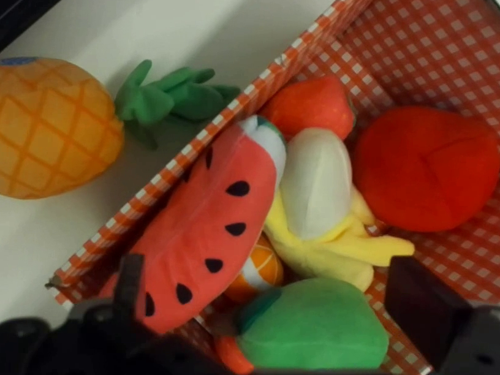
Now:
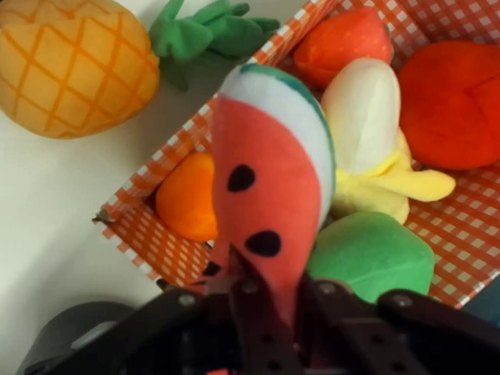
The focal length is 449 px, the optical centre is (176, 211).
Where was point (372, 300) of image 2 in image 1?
[329, 368]
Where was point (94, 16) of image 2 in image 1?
[55, 87]
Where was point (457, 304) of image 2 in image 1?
[418, 373]
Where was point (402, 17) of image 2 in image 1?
[367, 80]
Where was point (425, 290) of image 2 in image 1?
[385, 358]
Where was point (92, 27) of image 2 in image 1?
[53, 98]
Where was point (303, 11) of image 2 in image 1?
[250, 87]
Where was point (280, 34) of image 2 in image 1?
[230, 108]
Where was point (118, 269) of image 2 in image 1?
hidden
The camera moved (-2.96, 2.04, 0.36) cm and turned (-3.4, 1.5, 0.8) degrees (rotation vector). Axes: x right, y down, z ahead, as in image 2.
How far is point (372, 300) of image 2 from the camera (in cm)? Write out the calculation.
Same point in image 1: (329, 368)
Lens distortion: small
With the camera's turn undone = (329, 368) rotated by (3.4, -1.5, -0.8) degrees = (315, 335)
Parallax in x = 315 − 372 = -57 px
Pixels from centre = 315 − 176 = 139 px
Depth = (focal length × move right − pixels from centre × move ahead) / parallax = (449 × (-2.96) − 139 × 0.36) / (-57) = (-1329.04 − 50.04) / (-57) = -1379.08 / (-57) = 24.2 cm
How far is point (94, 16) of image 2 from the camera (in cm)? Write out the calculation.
Same point in image 1: (55, 87)
Lens distortion: small
With the camera's turn undone = (55, 87) rotated by (3.4, -1.5, -0.8) degrees = (38, 59)
Parallax in x = 38 − 94 = -56 px
Pixels from centre = 38 − 176 = -138 px
Depth = (focal length × move right − pixels from centre × move ahead) / parallax = (449 × (-2.96) − (-138) × 0.36) / (-56) = (-1329.04 − (-49.68)) / (-56) = -1279.36 / (-56) = 22.8 cm
